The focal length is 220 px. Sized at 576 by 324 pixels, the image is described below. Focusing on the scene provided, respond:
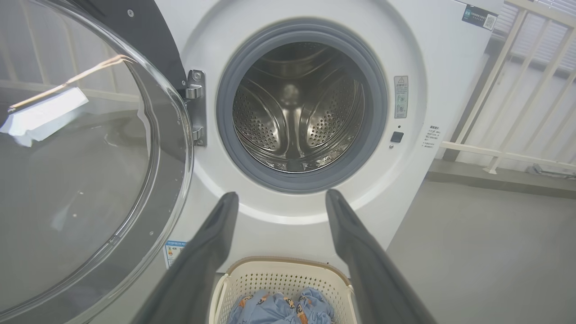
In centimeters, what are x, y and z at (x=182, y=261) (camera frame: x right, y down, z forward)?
(-3.4, 2.8, 7.0)

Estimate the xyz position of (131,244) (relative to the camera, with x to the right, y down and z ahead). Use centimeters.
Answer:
(-21.2, 9.5, 28.9)

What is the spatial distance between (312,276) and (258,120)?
506 millimetres

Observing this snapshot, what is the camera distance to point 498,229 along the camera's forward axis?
1085 mm

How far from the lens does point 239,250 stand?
569 millimetres

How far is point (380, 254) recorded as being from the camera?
0.226 ft

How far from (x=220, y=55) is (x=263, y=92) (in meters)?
0.368

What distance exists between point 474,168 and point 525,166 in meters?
0.444

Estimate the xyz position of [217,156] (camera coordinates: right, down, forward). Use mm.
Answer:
(-152, -35, 461)

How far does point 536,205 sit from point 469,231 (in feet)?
2.748

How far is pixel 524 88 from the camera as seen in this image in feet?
4.450

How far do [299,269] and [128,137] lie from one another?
0.462 metres

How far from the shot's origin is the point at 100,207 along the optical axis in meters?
0.264

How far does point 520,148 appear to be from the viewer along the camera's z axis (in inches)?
60.95

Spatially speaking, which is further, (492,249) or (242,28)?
(492,249)

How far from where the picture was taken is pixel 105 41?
0.666ft

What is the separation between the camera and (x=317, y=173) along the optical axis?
526mm

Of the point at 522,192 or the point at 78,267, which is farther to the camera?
the point at 522,192

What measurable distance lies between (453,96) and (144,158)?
0.544m

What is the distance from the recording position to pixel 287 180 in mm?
517

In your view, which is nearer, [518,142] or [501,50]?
[501,50]

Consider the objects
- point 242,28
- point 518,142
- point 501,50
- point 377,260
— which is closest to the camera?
point 377,260

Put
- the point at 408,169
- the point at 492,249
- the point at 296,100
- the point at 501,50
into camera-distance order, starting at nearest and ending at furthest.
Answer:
the point at 408,169 < the point at 296,100 < the point at 492,249 < the point at 501,50
